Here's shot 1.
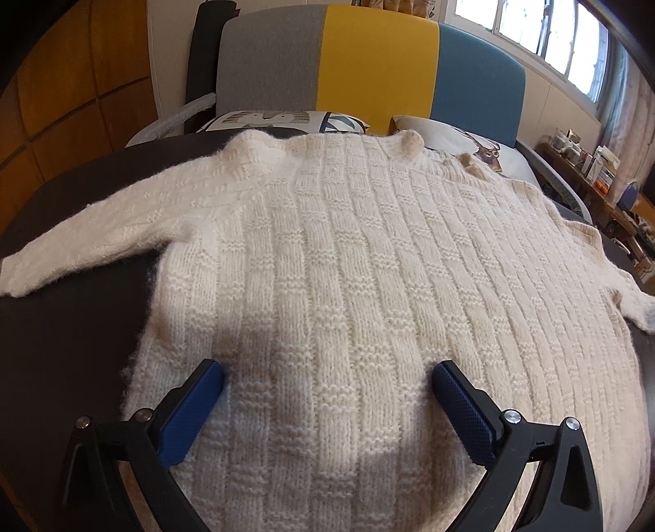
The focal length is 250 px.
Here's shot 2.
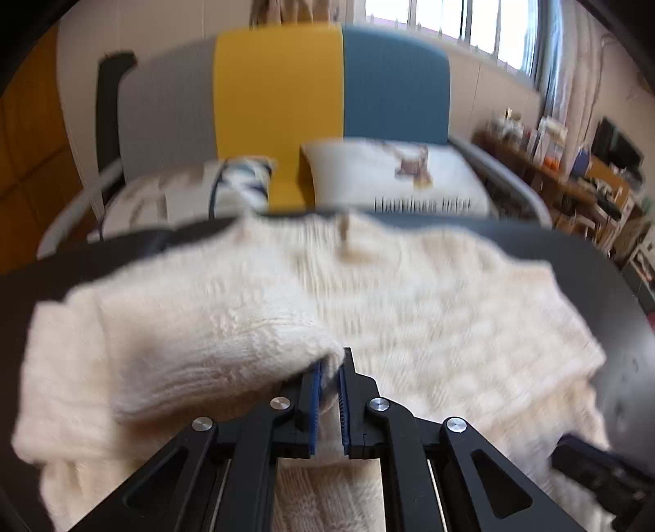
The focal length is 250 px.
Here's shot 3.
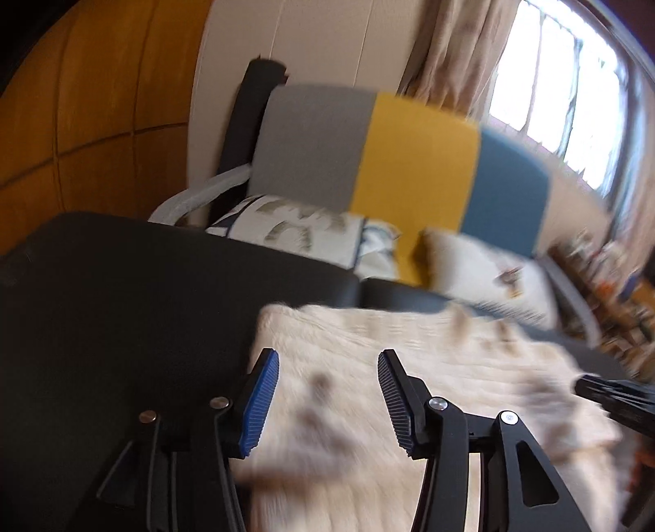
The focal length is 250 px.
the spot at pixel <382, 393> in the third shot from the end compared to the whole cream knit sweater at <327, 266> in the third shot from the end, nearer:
the spot at pixel <382, 393> in the third shot from the end
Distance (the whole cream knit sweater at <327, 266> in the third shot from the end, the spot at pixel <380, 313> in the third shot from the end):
3.8 cm
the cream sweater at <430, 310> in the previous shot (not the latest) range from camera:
16.8 cm
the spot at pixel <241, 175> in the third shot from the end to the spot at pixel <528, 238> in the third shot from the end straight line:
27.2 cm
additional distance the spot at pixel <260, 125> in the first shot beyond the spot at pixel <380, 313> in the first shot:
40.3 cm
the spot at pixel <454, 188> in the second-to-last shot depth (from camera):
54.6 cm
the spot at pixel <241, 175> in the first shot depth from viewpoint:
18.5 cm
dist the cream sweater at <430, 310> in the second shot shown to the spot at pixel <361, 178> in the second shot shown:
44.7 cm
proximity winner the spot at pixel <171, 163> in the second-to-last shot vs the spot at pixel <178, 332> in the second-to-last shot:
the spot at pixel <178, 332> in the second-to-last shot
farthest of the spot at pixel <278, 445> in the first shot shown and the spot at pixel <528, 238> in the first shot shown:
the spot at pixel <528, 238> in the first shot shown
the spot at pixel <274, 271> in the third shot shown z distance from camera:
32.5 cm
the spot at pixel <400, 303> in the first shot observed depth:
12.3 cm
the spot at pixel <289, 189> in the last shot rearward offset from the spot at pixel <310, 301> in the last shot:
49.3 cm
